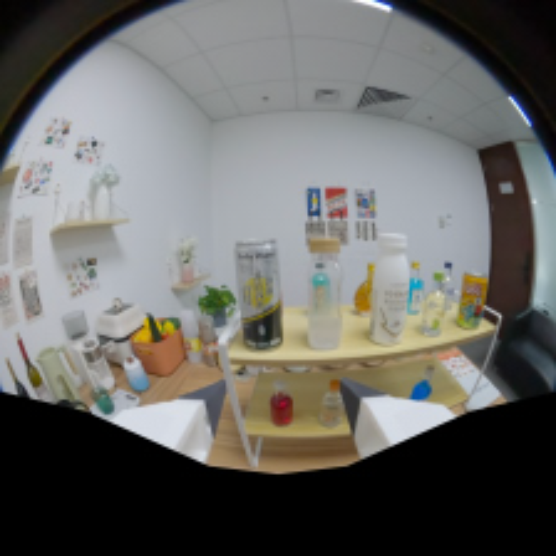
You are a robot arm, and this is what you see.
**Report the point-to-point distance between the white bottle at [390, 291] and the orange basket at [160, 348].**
Approx. 71.3 centimetres

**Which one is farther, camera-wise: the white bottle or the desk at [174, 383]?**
The desk

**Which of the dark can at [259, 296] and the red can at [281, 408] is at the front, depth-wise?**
The dark can

